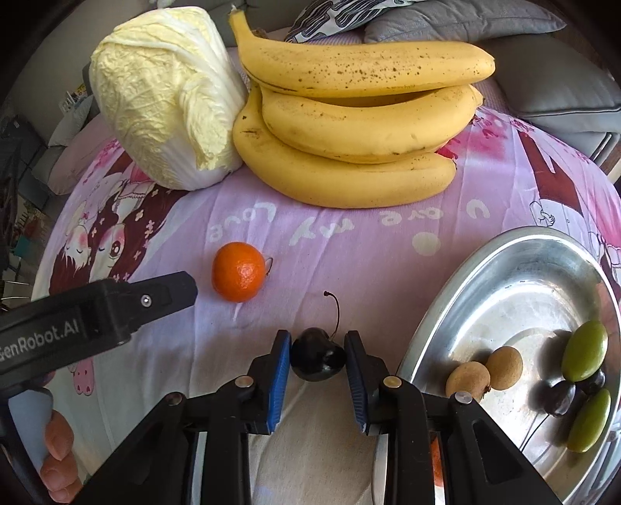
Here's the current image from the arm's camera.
Query: Looking at the small orange tangerine @ (239, 271), how wide is it in mm? Just the number.
Result: 34
Query: Estimate how far from the lens the pink cartoon bedsheet @ (349, 249) is. Give it in mm. Just the number.
Result: 153
Query: What's the distance between the pink cartoon bedsheet @ (349, 249) and the napa cabbage @ (163, 97) in mm? Just the number.
Result: 153
Query: Who's farther from the camera here, the dark cherry @ (317, 358) or the small orange tangerine @ (239, 271)?
Result: small orange tangerine
